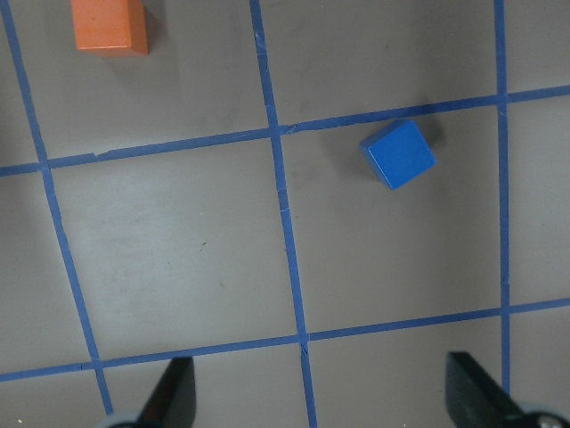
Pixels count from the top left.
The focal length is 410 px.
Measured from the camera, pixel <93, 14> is 36.0cm away.
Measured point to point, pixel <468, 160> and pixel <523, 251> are 12.4cm apart.
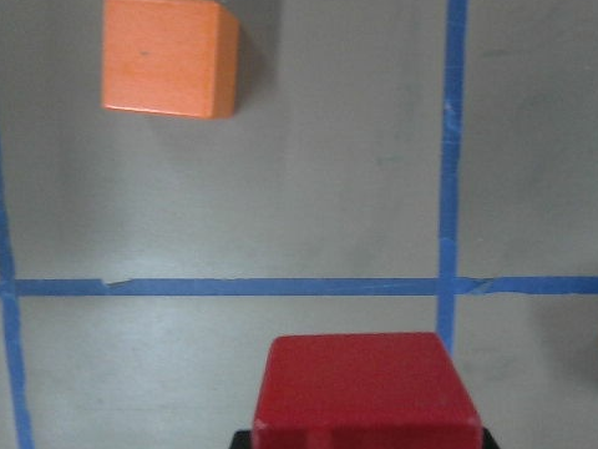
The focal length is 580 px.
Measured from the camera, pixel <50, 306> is 33.1cm away.
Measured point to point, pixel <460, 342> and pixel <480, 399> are 3.7cm apart.
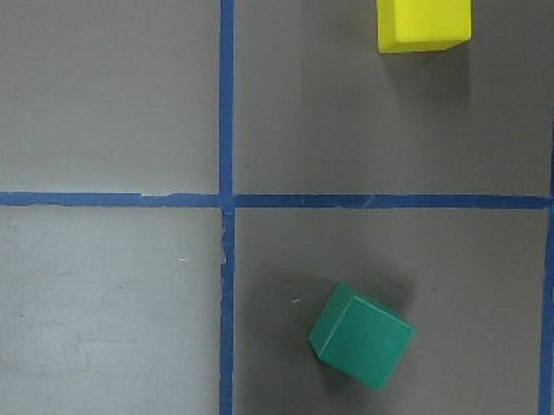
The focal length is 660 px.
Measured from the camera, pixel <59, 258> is 47.3cm away.
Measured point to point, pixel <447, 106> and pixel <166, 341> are 26.7cm apart.
